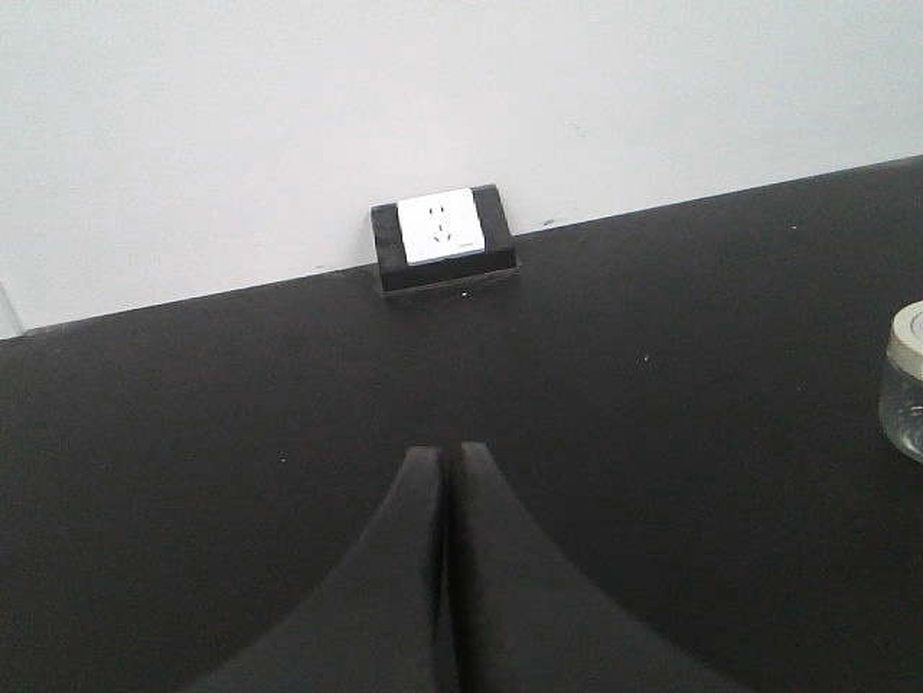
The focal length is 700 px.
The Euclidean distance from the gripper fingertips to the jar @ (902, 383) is 15.1 inches.
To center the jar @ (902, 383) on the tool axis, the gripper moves 10.3 inches right and 4.5 inches down.
